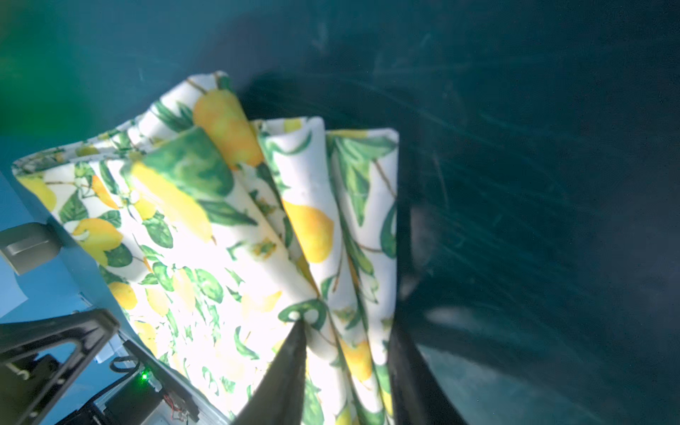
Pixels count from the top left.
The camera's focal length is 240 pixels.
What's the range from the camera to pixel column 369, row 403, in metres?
About 0.094 m
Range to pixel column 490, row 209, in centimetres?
About 6.0 cm
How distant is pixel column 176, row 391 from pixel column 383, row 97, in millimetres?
About 513 mm
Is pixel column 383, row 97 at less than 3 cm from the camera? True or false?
False
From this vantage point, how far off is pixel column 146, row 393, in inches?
About 15.1 in
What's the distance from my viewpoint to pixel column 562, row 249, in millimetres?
About 56 mm
